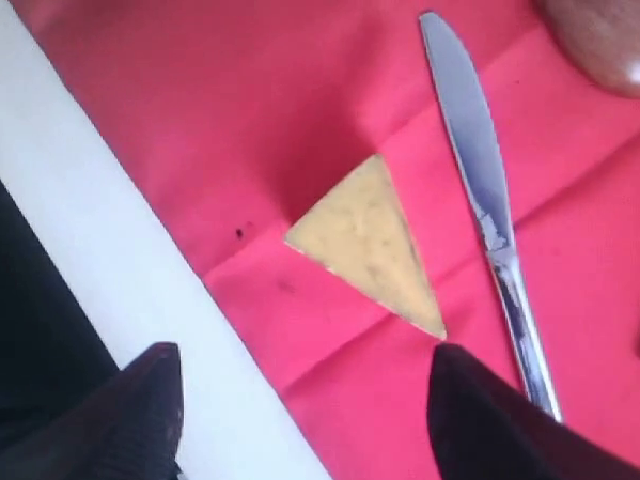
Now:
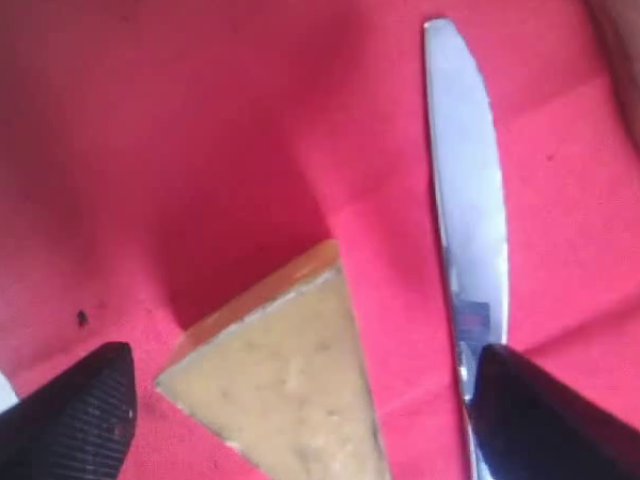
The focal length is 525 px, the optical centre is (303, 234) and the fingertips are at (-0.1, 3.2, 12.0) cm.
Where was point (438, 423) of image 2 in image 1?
[471, 273]
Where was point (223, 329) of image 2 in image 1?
[316, 203]
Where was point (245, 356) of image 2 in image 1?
[329, 216]
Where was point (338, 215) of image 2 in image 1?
[384, 143]
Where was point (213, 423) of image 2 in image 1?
[318, 258]
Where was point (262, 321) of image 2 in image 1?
[336, 193]
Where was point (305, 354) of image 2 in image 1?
[364, 210]
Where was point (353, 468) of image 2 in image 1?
[402, 275]
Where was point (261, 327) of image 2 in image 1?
[336, 197]
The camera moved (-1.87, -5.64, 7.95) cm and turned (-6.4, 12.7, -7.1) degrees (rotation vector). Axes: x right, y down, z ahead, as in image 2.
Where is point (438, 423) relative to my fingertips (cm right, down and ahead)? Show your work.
In image 1: (471, 273)
Lens distortion: small
Corrected for the turn = (471, 273) rotated by (6.4, -12.7, 7.1) degrees = (347, 226)
Shift in y = 226 − 423 = -197 px
Pixels from centre = 226 − 234 = -8 px
Depth = (focal length × move down − pixels from centre × move ahead) / shift = (525 × (-5.64) − (-8) × 7.95) / (-197) = (-2961 − (-63.6)) / (-197) = -2897.4 / (-197) = 14.7 cm
Right of the camera = (x − centre x) × depth / focal length = (438 − 303) × 14.7 / 525 = 3.8 cm
Down from the camera = (y − centre y) × depth / focal length = (423 − 234) × 14.7 / 525 = 5.3 cm
From the fingertips = (right, down, depth) − fingertips = (3.8, 5.3, 14.7) − (-0.1, 3.2, 12.0) = (3.9, 2.1, 2.7) cm
Between the fingers? no
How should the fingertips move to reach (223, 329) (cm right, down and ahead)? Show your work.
In image 1: (316, 203)
Lens distortion: small
Corrected for the turn = (316, 203) rotated by (6.4, -12.7, 7.1) degrees = (205, 137)
Shift in y = 137 − 329 = -192 px
Pixels from centre = 137 − 234 = -97 px
Depth = (focal length × move down − pixels from centre × move ahead) / shift = (525 × (-5.64) − (-97) × 7.95) / (-192) = (-2961 − (-771.15)) / (-192) = -2189.85 / (-192) = 11.4 cm
Right of the camera = (x − centre x) × depth / focal length = (223 − 303) × 11.4 / 525 = -1.7 cm
Down from the camera = (y − centre y) × depth / focal length = (329 − 234) × 11.4 / 525 = 2.1 cm
From the fingertips = (right, down, depth) − fingertips = (-1.7, 2.1, 11.4) − (-0.1, 3.2, 12.0) = (-1.6, -1.1, -0.6) cm
Between the fingers? maybe
